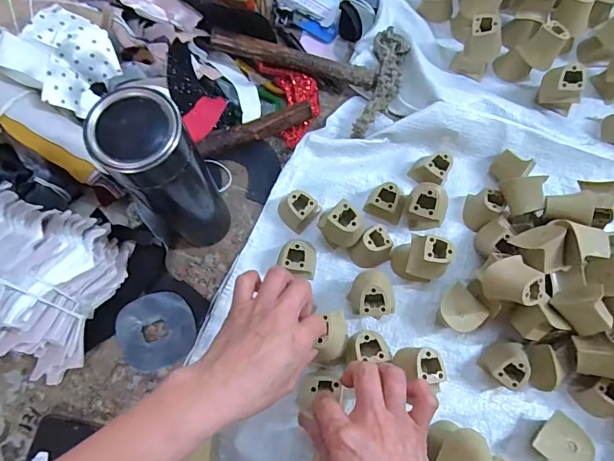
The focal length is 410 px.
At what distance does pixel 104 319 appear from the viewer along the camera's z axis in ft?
1.45

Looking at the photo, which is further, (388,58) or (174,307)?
(388,58)

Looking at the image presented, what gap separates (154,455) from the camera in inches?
9.92

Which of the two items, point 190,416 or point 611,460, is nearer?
point 190,416

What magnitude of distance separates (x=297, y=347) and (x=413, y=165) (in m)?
0.29

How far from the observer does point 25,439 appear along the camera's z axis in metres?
0.42

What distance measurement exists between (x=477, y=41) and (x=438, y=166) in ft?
0.55

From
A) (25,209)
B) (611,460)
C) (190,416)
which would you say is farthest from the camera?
(611,460)

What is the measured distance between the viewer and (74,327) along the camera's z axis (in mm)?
413

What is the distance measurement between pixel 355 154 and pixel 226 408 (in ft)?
1.12

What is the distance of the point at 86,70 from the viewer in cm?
42.0

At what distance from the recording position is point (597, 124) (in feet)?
1.72

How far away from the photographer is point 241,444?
410 millimetres

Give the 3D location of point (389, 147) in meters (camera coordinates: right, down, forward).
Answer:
(0.105, -0.105, 0.517)

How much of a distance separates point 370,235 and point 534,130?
0.799 ft

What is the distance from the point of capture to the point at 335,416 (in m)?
0.31

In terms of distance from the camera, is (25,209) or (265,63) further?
(265,63)

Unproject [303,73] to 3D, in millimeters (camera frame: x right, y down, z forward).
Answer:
(-4, -200, 520)

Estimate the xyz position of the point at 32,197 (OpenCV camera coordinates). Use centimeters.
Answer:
(-28.0, -3.4, 41.7)

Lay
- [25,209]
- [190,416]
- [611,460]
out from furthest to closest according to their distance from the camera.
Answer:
[611,460]
[25,209]
[190,416]

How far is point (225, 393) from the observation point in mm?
275

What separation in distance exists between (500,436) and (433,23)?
525mm

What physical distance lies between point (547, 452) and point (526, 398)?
56 millimetres
